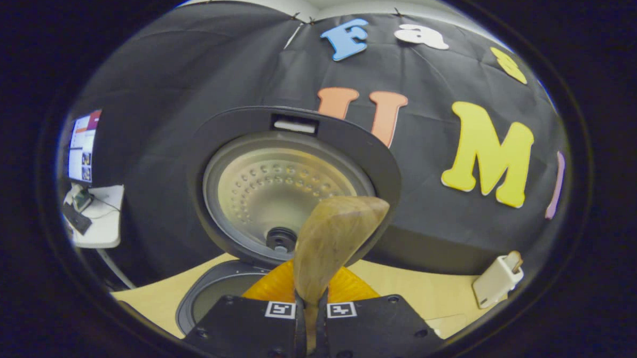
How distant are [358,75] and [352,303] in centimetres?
73.9

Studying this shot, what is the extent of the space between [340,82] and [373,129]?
262 millimetres

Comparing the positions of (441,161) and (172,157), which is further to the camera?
(172,157)

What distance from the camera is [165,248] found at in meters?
0.580

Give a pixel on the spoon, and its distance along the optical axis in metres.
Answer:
(335, 243), 0.079 metres

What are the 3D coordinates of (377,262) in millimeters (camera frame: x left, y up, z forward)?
(-230, -347, 564)

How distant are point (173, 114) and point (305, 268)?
2.555ft

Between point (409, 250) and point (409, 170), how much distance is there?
301mm

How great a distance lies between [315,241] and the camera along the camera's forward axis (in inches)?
3.11

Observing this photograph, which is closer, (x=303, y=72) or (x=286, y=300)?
(x=286, y=300)

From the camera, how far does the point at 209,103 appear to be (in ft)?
1.806

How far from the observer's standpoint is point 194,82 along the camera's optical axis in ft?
1.541

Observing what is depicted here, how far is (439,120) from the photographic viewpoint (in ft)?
1.404

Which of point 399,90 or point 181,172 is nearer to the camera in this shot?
point 399,90

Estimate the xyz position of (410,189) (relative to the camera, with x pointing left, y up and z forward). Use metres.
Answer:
(-0.283, -0.031, 0.484)

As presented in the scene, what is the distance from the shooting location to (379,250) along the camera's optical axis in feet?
1.808

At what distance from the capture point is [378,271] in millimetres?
471

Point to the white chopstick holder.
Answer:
(497, 279)

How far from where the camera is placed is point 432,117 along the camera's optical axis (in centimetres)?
43.9
